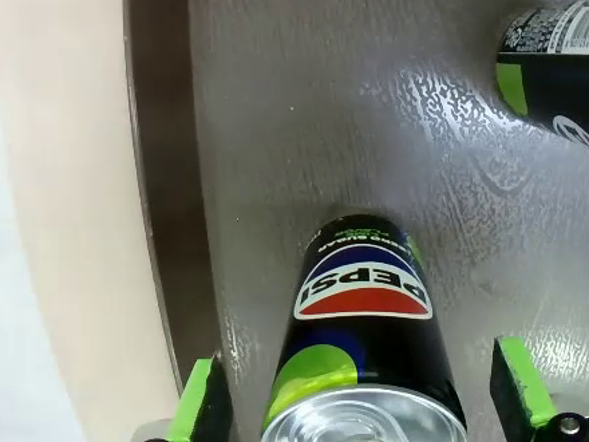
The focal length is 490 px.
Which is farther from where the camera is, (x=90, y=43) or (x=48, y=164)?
(x=48, y=164)

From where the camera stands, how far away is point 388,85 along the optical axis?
0.190m

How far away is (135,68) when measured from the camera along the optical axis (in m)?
0.174

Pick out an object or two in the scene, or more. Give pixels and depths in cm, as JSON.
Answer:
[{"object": "long brown tray", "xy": [350, 87], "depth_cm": 19.2}, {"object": "dark Pepsi can", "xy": [362, 423], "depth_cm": 10.5}]

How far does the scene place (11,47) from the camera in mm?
199

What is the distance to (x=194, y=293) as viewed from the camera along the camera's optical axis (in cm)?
22.1

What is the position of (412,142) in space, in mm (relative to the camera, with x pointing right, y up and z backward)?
(49, 33, -197)

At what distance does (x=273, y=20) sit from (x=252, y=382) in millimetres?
178

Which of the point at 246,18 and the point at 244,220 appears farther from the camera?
the point at 244,220

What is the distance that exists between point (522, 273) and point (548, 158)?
0.186ft

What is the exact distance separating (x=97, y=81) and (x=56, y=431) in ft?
0.781

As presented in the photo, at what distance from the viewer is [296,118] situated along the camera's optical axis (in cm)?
19.8

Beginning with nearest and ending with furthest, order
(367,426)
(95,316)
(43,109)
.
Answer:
(367,426)
(43,109)
(95,316)

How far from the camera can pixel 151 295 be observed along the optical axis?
23.6cm

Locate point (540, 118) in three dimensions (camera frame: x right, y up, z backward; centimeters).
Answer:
(8.5, 3.6, -15.2)

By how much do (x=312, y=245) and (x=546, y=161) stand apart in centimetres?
11.0

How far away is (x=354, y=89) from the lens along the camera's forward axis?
0.192 metres

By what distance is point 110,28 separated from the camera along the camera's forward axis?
0.193 meters
